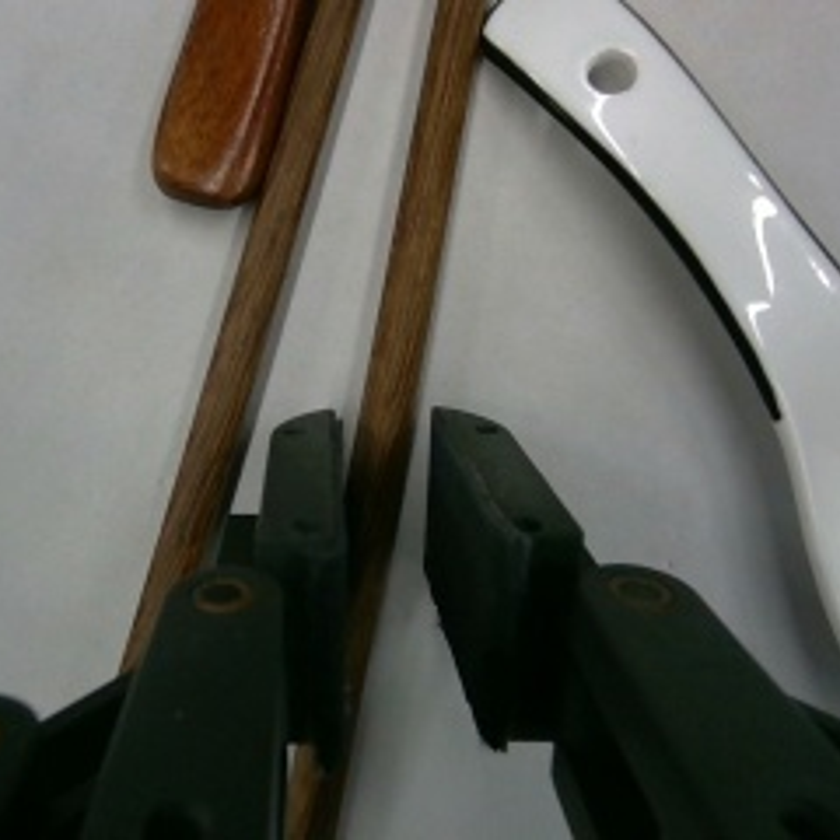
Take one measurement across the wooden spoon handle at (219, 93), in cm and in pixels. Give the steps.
Real size ≈ 1.6 cm
Opposite edges: (173, 80), (281, 111)
Size in pixels = √((281 - 173)² + (111 - 80)²) = 112 px
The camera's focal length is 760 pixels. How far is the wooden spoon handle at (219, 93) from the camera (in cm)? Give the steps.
Distance = focal length · real size / size in pixels = 760 · 1.6 / 112 = 10.9 cm
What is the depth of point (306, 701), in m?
0.070
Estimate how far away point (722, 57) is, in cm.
10.8
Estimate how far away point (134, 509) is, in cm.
11.1
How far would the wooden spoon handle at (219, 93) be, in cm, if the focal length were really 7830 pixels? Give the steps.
Distance = focal length · real size / size in pixels = 7830 · 1.6 / 112 = 111.9 cm
